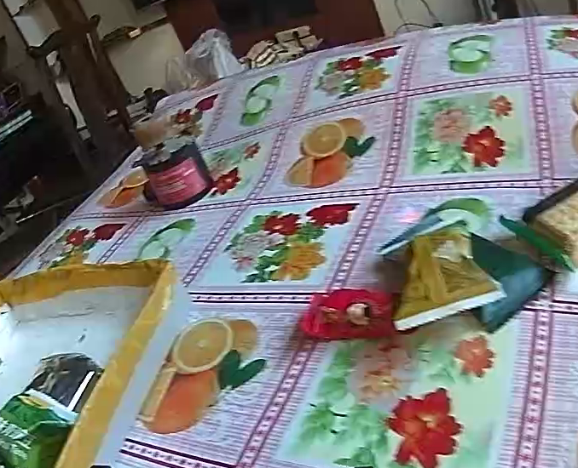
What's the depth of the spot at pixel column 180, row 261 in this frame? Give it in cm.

39.8

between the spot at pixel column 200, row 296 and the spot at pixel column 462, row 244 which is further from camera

spot at pixel column 200, row 296

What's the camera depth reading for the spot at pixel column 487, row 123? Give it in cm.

38.1

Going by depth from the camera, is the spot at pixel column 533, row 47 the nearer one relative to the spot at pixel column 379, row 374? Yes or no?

no

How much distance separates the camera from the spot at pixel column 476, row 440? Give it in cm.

19.2

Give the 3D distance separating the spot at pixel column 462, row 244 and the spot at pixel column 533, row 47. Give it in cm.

27.7

